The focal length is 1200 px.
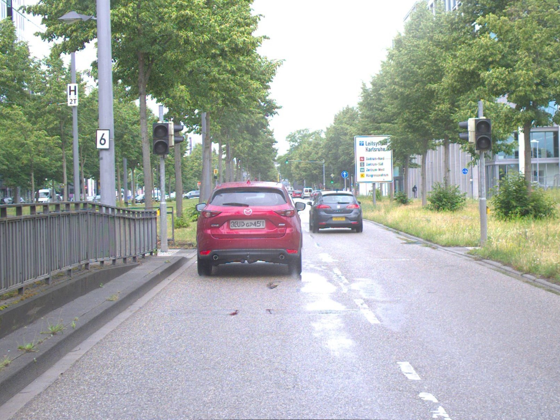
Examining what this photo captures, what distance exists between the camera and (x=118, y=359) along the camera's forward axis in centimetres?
1079

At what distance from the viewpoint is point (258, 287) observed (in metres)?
18.4

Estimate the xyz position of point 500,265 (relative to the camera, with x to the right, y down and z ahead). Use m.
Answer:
(4.17, 1.04, 22.66)

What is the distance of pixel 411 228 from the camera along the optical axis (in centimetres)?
4177

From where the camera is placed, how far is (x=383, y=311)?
14934mm

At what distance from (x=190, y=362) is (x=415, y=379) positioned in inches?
81.3

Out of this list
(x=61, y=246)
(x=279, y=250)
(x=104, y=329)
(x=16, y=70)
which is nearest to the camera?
(x=104, y=329)

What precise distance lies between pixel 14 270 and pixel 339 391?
4.12 metres

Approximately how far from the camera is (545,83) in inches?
1555

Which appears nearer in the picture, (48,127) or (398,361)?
(398,361)

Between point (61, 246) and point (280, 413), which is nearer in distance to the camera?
point (280, 413)

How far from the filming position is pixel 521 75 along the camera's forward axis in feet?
127

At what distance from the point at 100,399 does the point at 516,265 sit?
14.5 meters

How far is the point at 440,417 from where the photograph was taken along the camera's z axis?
802cm

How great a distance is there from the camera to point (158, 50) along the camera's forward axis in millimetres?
30389

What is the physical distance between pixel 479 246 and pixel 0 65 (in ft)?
88.7

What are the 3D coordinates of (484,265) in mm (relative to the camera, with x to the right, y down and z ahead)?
(3972, 1070, 23275)

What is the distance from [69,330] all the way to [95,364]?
0.93 metres

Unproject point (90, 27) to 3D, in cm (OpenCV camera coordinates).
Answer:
(-471, -449, 2977)

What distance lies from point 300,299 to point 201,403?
7952 millimetres

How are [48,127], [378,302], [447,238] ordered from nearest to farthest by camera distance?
1. [378,302]
2. [447,238]
3. [48,127]

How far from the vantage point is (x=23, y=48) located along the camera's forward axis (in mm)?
60694

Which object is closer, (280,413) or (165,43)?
(280,413)
